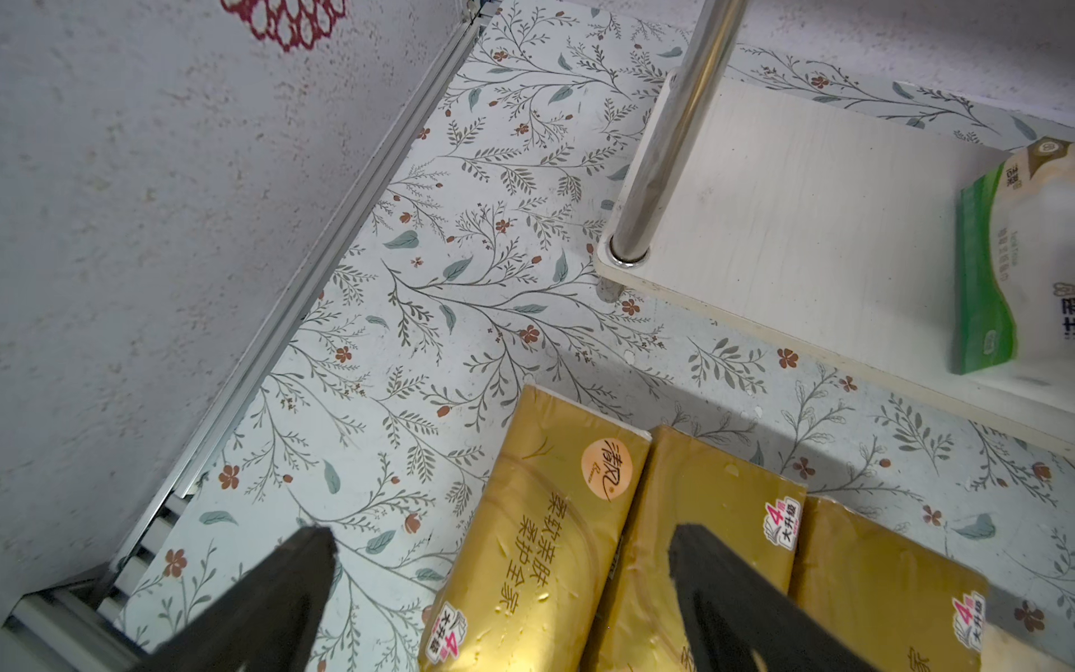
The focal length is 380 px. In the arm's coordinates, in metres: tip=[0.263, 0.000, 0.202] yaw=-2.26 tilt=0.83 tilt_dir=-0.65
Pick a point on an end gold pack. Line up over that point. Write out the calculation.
End gold pack: pixel (553, 465)
Spot straight below the gripper: (522, 512)
Gap right in the picture ≈ 0.018 m
Gap up in the picture ≈ 0.022 m
Picture right, in the arm's axes = (cos(yaw), sin(yaw)) = (cos(-2.26), sin(-2.26)) = (-0.636, -0.772)
Picture up, in the arm's axes = (-sin(yaw), cos(yaw)) = (0.772, -0.636)
Move = gap right · picture right + gap up · picture up = 0.018 · (-0.636, -0.772) + 0.022 · (0.772, -0.636) = (0.006, -0.028) m
Target = tip + move = (0.263, 0.000) + (0.006, -0.028) = (0.269, -0.028) m
Distance to move = √(0.006² + (-0.028)²) = 0.029 m
Lined up to begin with (within 0.02 m)? 0.029 ≥ 0.02, so no
